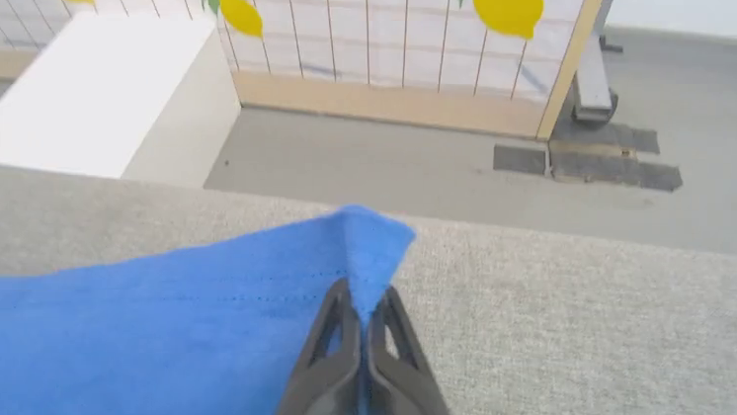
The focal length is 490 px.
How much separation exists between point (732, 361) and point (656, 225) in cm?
54.9

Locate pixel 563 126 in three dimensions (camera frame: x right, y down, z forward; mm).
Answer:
(292, -120, 755)

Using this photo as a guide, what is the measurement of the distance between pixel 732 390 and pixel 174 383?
179 millimetres

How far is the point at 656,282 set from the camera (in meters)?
0.189

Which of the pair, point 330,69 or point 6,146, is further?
point 330,69

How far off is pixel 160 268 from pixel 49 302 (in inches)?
1.67

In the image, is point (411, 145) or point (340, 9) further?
point (411, 145)

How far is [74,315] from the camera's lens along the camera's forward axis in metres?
0.168

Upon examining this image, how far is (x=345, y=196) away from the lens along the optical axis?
69.3 centimetres

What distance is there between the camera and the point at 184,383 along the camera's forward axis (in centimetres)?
14.5

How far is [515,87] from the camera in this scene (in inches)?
26.64

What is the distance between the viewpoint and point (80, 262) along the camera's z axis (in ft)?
0.622

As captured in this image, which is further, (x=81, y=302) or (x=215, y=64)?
(x=215, y=64)

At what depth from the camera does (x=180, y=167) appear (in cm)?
63.6

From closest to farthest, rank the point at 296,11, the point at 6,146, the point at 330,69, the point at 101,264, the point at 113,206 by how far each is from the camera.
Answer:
the point at 101,264 < the point at 113,206 < the point at 6,146 < the point at 296,11 < the point at 330,69

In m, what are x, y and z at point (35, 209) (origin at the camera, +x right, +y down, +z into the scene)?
(-0.150, 0.001, 0.211)

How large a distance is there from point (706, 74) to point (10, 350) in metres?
0.972

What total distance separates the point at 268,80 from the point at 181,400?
66.2cm

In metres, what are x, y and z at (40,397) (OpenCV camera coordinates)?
(-0.104, 0.060, 0.143)

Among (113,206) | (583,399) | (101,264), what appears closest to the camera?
(583,399)

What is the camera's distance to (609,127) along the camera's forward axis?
2.494 feet

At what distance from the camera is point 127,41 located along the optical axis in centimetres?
66.3

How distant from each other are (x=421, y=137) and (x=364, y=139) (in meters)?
0.087
